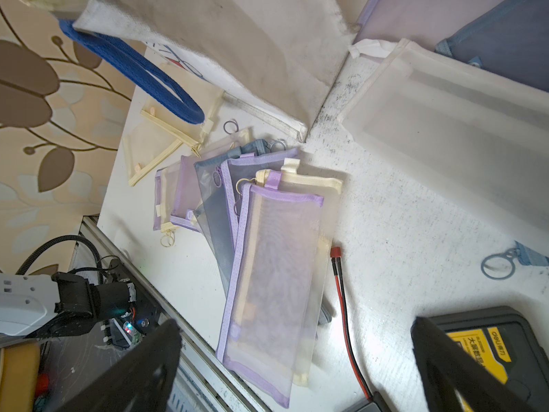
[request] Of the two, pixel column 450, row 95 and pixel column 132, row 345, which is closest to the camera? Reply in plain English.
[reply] That's pixel column 450, row 95.
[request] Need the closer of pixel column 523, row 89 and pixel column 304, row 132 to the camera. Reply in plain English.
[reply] Pixel column 523, row 89 is closest.
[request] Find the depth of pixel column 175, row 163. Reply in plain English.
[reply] 478 millimeters from the camera.
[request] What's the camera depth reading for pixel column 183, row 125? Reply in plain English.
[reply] Maybe 468 millimeters.
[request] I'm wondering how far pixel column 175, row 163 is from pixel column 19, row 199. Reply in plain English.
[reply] Around 446 millimeters, point to point.
